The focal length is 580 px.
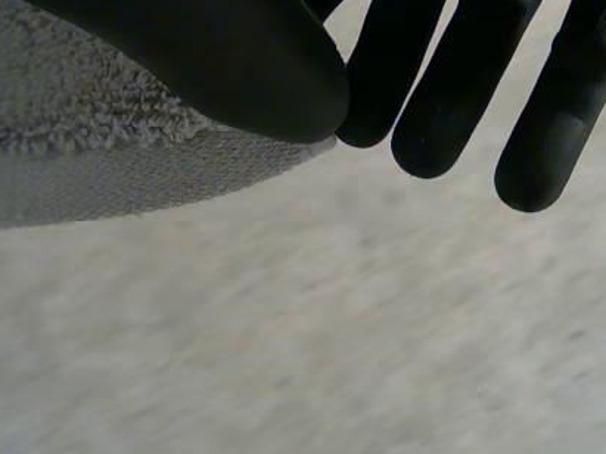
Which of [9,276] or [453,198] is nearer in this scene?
[9,276]

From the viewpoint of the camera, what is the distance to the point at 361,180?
23.61 inches

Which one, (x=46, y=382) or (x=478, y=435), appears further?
(x=478, y=435)

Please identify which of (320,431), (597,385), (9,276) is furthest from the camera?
(597,385)

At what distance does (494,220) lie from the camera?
2.143ft

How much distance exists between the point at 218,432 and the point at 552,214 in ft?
1.463

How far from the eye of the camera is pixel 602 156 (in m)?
0.701

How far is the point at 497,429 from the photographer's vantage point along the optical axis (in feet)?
2.184

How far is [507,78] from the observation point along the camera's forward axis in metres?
0.654

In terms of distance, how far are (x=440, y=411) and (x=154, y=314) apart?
12.83 inches

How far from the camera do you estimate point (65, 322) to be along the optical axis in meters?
0.520

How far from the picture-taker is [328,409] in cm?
59.9

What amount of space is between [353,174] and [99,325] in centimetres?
27.6

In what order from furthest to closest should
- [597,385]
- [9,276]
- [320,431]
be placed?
[597,385] → [320,431] → [9,276]

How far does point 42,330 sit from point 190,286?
0.127 m

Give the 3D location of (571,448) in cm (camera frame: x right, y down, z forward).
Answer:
(33.0, 27.3, 70.1)

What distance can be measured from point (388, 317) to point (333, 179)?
15.8 cm

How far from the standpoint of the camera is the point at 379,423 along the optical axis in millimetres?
618

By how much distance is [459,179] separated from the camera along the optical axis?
636 millimetres

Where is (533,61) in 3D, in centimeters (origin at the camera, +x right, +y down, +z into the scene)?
(27.4, -19.8, 66.1)

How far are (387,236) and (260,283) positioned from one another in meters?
0.143

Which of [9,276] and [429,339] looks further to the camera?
[429,339]

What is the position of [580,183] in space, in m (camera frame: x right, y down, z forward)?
(0.344, -0.054, 0.691)
